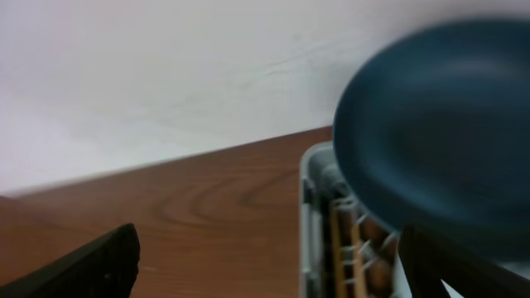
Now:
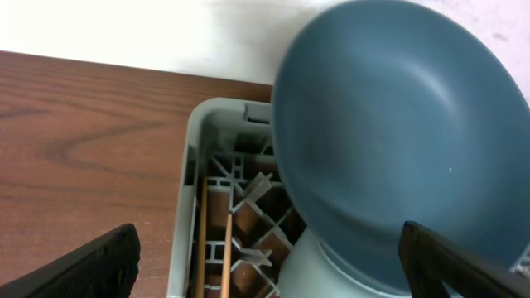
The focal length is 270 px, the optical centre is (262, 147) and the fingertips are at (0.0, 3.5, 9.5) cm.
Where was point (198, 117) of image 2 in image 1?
[305, 160]
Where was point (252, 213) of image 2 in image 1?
[374, 224]
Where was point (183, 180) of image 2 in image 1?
[302, 200]
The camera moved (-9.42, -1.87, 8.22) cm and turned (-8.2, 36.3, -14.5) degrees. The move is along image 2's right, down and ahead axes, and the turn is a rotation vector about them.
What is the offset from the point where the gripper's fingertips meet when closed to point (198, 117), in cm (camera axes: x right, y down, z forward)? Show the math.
Same point in image 1: (305, 160)
Lens distortion: small
With the camera's turn undone = (305, 160) rotated by (8.2, -36.3, 14.5) degrees = (125, 107)
Parallax in x = 125 − 198 = -73 px
Pixels from centre = 125 − 262 = -137 px
Depth = (focal length × move right − pixels from centre × move ahead) / parallax = (270 × (-9.42) − (-137) × 8.22) / (-73) = (-2543.4 − (-1126.14)) / (-73) = -1417.26 / (-73) = 19.4 cm
Right of the camera = (x − centre x) × depth / focal length = (198 − 262) × 19.4 / 270 = -4.6 cm
Down from the camera = (y − centre y) × depth / focal length = (117 − 147) × 19.4 / 270 = -2.2 cm
From the fingertips = (right, down, depth) − fingertips = (-4.6, -2.2, 19.4) − (0.0, 3.5, 9.5) = (-4.6, -5.7, 9.9) cm
Between the fingers? no
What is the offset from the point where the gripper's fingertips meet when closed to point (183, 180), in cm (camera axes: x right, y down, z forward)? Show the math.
Same point in image 1: (302, 200)
Lens distortion: small
With the camera's turn undone = (302, 200) rotated by (8.2, -36.3, 14.5) degrees = (110, 149)
Parallax in x = 110 − 183 = -73 px
Pixels from centre = 110 − 262 = -152 px
Depth = (focal length × move right − pixels from centre × move ahead) / parallax = (270 × (-9.42) − (-152) × 8.22) / (-73) = (-2543.4 − (-1249.44)) / (-73) = -1293.96 / (-73) = 17.7 cm
Right of the camera = (x − centre x) × depth / focal length = (183 − 262) × 17.7 / 270 = -5.2 cm
Down from the camera = (y − centre y) × depth / focal length = (180 − 147) × 17.7 / 270 = 2.2 cm
From the fingertips = (right, down, depth) − fingertips = (-5.2, 2.2, 17.7) − (0.0, 3.5, 9.5) = (-5.2, -1.3, 8.2) cm
Between the fingers? no
